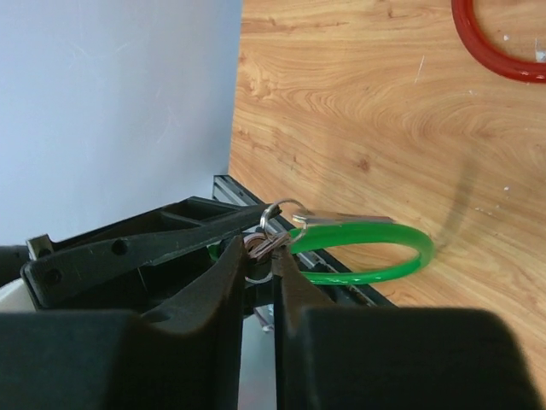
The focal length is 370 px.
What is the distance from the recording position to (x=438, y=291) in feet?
1.009

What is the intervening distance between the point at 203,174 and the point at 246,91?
0.200 meters

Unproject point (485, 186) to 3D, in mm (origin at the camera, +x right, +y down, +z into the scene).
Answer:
(156, -13, 265)

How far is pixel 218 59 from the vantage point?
655 millimetres

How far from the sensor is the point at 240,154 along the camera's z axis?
25.26 inches

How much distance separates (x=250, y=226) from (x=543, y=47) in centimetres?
21.7

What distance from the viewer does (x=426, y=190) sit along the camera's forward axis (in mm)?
311

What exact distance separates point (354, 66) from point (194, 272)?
0.891 ft

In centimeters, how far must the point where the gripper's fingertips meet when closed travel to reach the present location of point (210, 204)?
8.8

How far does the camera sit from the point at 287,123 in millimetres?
499

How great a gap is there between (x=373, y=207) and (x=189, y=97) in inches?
16.92

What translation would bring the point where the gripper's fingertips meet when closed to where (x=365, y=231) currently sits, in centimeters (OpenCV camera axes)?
(5.7, -0.4, 6.1)

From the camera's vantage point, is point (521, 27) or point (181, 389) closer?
point (181, 389)

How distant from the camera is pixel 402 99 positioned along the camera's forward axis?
326mm

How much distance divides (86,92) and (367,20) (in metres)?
0.449

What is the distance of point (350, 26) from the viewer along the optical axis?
1.241 feet

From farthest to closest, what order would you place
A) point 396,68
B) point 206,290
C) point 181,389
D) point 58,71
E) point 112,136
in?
point 112,136
point 58,71
point 396,68
point 206,290
point 181,389

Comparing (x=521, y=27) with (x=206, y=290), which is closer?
(x=206, y=290)

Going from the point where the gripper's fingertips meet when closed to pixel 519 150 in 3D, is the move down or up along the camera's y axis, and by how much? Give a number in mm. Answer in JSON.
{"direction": "up", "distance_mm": 55}

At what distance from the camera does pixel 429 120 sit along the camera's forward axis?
303 mm

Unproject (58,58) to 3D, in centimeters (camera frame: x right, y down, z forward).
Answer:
(-32.1, -21.9, 54.8)

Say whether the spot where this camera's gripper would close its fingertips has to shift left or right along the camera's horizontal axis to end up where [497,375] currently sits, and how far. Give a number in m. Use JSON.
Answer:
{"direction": "right", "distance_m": 0.023}

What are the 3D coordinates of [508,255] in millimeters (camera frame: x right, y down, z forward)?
(166, 36, 254)

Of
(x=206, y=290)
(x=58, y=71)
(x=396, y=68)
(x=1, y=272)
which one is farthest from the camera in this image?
(x=58, y=71)

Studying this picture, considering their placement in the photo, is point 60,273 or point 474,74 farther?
point 474,74

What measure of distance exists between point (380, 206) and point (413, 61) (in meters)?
0.134

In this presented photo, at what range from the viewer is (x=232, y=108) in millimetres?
704
